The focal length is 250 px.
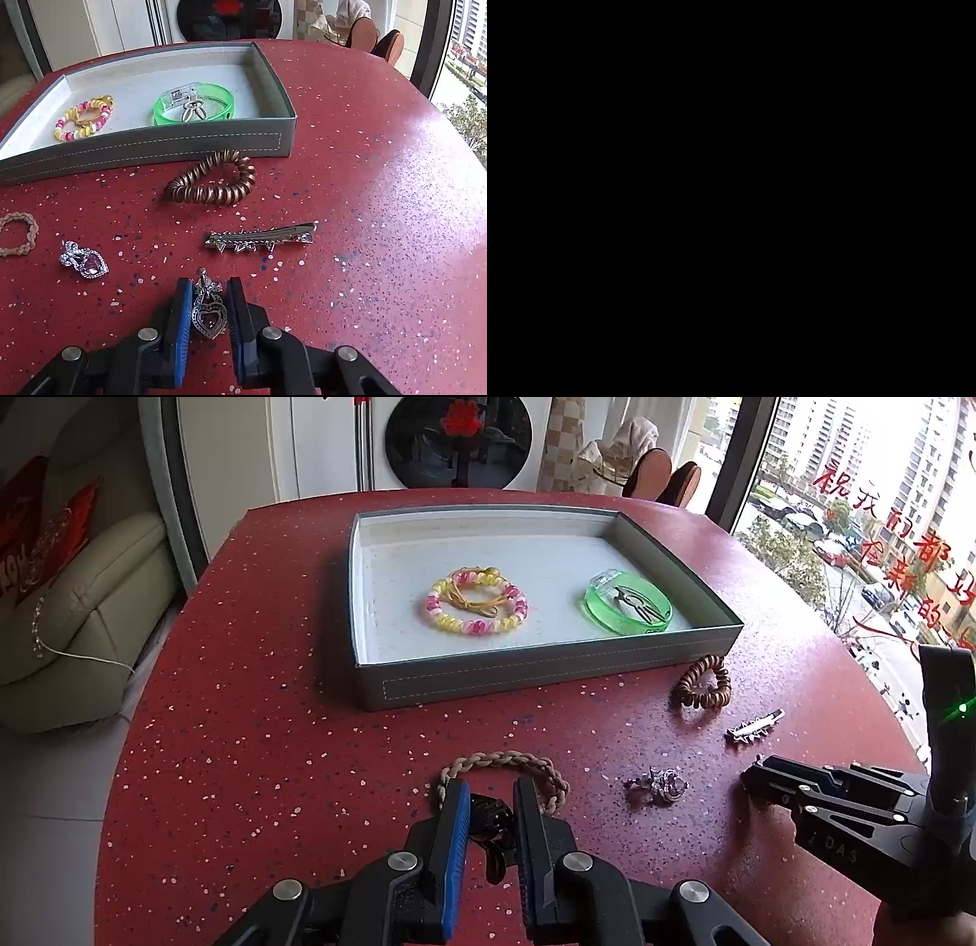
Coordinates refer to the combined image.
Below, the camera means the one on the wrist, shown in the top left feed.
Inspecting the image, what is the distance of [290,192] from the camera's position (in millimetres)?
176

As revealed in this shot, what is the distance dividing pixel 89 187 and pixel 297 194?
162 mm

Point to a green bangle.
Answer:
(194,103)

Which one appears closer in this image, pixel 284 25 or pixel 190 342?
pixel 190 342

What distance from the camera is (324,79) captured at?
12.27 inches

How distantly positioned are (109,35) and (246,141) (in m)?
1.193

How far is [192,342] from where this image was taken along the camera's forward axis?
0.111 m

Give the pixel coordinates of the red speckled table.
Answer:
[398, 197]

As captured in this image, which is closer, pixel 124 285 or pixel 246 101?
pixel 124 285

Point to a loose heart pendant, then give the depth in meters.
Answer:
(85, 260), 0.127 meters

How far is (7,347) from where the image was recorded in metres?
0.086

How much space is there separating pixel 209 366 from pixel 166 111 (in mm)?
219

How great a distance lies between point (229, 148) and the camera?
0.186 metres

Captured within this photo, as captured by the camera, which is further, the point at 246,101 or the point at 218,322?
the point at 246,101

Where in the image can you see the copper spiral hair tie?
(212,183)

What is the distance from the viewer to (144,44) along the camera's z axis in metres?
1.083

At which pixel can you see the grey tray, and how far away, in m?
(141, 149), 0.176 m

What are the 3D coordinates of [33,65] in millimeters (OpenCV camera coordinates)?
(-936, -669, 749)

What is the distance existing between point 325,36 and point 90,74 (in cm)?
95.2

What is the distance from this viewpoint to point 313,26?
85.4 centimetres

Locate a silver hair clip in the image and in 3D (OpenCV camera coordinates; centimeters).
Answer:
[261,236], at (1.1, 2.3, 14.5)

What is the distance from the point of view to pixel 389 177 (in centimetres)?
19.2

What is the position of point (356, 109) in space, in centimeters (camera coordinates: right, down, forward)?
(13.5, -10.4, 26.1)
